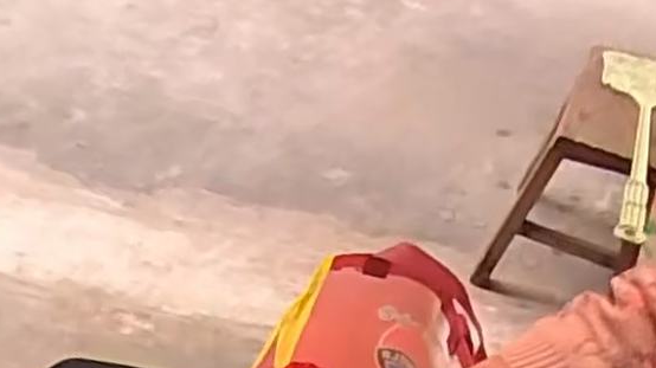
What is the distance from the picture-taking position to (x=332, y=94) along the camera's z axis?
63.53 inches

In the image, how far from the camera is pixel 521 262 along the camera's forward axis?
1371 millimetres

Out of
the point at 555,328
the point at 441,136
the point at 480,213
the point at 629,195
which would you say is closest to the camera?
the point at 555,328

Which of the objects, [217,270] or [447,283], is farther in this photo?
[217,270]

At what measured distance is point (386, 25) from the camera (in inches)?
69.67

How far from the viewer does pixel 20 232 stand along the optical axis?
1.261 metres

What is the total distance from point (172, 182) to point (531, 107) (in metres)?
0.666

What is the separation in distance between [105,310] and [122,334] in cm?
4.3

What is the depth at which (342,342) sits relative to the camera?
3.036 feet

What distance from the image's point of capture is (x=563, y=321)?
410 mm

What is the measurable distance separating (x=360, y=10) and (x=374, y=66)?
8.36 inches

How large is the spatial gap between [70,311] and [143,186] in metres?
0.328

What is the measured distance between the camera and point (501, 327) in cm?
126.0

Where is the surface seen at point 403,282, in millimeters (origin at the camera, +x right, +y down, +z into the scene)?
(75, 99, 891)

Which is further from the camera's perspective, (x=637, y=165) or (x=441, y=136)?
(x=441, y=136)

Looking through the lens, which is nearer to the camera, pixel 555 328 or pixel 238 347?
pixel 555 328

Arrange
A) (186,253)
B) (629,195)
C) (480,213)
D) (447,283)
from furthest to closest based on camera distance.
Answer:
(480,213) → (186,253) → (629,195) → (447,283)

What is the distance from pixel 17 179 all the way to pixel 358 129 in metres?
0.596

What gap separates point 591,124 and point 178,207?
2.074 feet

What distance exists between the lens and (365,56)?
66.67 inches

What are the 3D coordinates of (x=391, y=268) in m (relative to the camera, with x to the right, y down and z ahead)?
(0.060, 0.081, 0.846)

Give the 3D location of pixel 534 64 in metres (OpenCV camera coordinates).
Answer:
(0.398, -0.232, 1.746)

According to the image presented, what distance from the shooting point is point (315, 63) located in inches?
65.75
